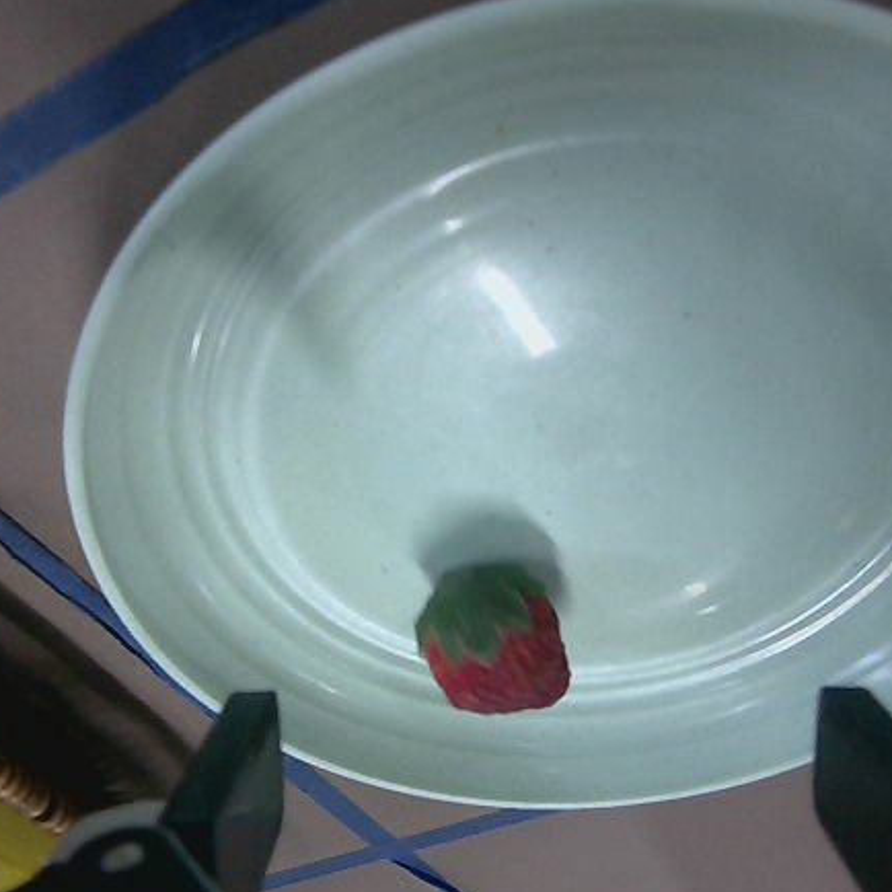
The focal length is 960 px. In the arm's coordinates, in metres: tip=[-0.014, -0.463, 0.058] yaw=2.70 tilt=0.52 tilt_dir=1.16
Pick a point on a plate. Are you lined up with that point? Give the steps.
Plate: at (689, 301)
Where the gripper would land: (531, 488)
Gap right in the picture ≈ 0.026 m
Gap up in the picture ≈ 0.045 m
Picture right, in the arm's axes = (cos(yaw), sin(yaw)) = (cos(2.70), sin(2.70)) = (-0.904, 0.427)
Picture up, in the arm's axes = (-sin(yaw), cos(yaw)) = (-0.427, -0.904)
Move = gap right × picture right + gap up × picture up = 0.026 × (-0.904, 0.427) + 0.045 × (-0.427, -0.904) = (-0.043, -0.030) m
Goal = tip + move = (-0.014, -0.463) + (-0.043, -0.030) = (-0.057, -0.493) m
Length of the move = √((-0.043)² + (-0.030)²) = 0.052 m
Lined up (within 0.02 m)? 0.052 ≥ 0.02, so no
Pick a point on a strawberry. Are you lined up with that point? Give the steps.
Strawberry: at (488, 625)
Where the gripper would land: (531, 488)
Gap right in the picture ≈ -0.010 m
Gap up in the picture ≈ -0.029 m
Picture right, in the arm's axes = (cos(yaw), sin(yaw)) = (cos(2.70), sin(2.70)) = (-0.904, 0.427)
Picture up, in the arm's axes = (-sin(yaw), cos(yaw)) = (-0.427, -0.904)
Move = gap right × picture right + gap up × picture up = -0.010 × (-0.904, 0.427) + (-0.029) × (-0.427, -0.904) = (0.021, 0.022) m
Goal = tip + move = (-0.014, -0.463) + (0.021, 0.022) = (0.007, -0.441) m
Length of the move = √(0.021² + 0.022²) = 0.030 m
Lined up (within 0.02 m)? 0.030 ≥ 0.02, so no
